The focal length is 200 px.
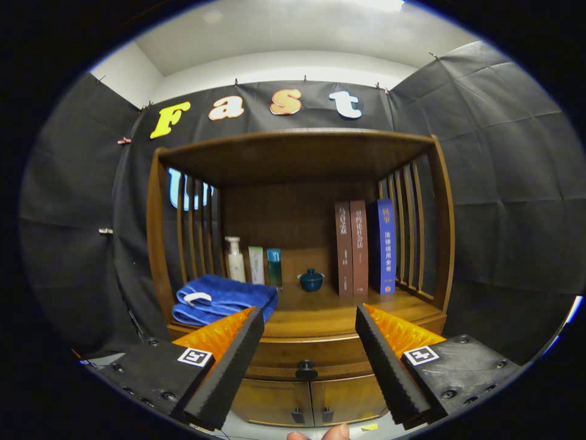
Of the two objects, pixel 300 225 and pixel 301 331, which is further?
pixel 300 225

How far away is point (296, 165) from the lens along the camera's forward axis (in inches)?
18.40

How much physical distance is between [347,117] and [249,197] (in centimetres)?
90.3

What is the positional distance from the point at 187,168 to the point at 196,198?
0.12 meters

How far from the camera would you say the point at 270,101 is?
1065 mm

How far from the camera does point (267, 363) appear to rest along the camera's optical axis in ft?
0.92

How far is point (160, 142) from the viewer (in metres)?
1.00

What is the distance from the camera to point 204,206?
55.4cm

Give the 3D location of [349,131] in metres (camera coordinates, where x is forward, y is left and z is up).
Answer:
(0.302, -0.093, 0.176)

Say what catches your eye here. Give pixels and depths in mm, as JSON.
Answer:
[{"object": "folded blue towel", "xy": [223, 298], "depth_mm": 347}, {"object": "wooden countertop", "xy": [321, 312], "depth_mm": 377}, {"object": "small blue lidded pot", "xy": [312, 280], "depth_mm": 506}, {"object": "dark round knob", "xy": [307, 370], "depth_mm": 243}, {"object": "white pump bottle", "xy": [235, 260], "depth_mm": 532}]

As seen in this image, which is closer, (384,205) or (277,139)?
(277,139)

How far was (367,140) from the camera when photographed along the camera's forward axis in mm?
317

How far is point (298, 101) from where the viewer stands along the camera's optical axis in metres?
1.07

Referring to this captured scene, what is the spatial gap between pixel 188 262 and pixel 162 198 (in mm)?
187

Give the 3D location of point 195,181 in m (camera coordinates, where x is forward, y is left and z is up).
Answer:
(0.505, 0.274, 0.126)

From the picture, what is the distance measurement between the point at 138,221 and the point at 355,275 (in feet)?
3.93

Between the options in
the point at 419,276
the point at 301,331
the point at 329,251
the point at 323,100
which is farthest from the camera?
the point at 323,100

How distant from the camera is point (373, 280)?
484 mm
